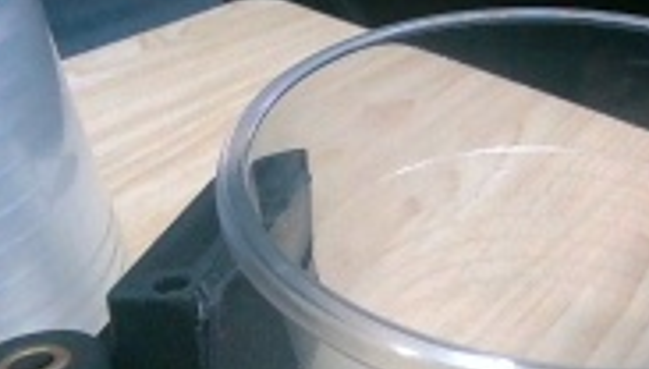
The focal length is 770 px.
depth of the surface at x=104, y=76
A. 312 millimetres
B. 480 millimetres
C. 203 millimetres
B
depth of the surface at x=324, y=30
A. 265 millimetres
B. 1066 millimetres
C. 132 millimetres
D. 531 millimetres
D
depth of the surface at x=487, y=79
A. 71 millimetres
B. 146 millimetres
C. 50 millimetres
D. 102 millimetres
D
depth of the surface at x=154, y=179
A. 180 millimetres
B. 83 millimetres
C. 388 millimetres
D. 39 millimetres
C
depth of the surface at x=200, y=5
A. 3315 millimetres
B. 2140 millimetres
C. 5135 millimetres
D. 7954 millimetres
B
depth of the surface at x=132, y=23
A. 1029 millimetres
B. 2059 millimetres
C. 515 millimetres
B
